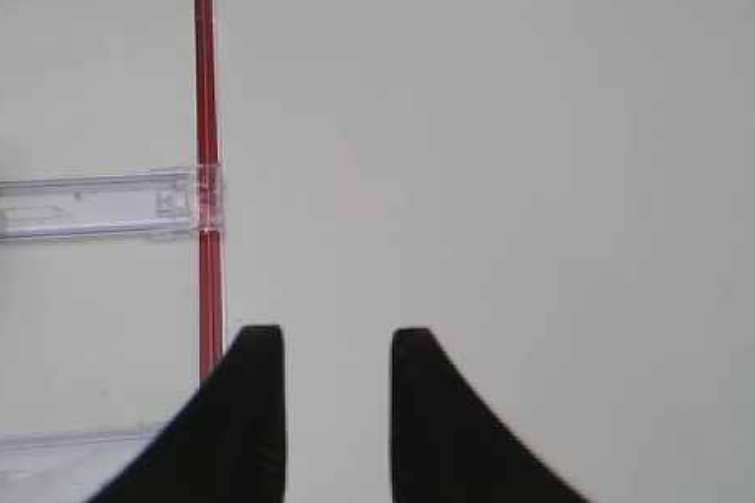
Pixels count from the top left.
What's the sideways correction so the jaws line up with the red strip at (205, 94)? Tell me briefly. Looks like 0.072 metres left.
